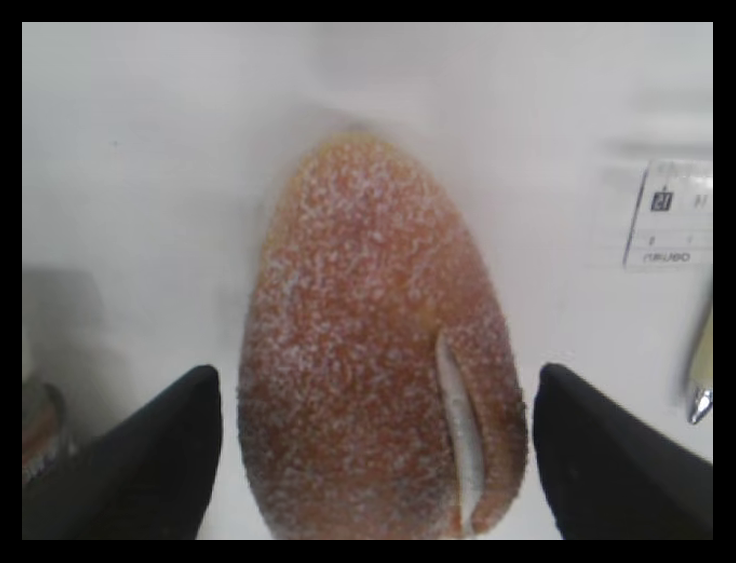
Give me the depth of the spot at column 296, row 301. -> 9.8 cm
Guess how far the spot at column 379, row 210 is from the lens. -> 10.1 cm
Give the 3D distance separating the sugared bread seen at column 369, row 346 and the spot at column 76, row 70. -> 9.3 cm
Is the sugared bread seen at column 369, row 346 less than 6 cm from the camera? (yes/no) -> No
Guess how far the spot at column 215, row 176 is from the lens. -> 13.5 cm
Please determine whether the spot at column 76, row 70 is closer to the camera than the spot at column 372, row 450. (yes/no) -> No
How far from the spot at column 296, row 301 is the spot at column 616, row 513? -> 6.3 cm
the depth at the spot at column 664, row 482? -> 7.4 cm
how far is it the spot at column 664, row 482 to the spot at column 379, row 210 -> 6.2 cm
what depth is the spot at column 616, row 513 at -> 8.5 cm
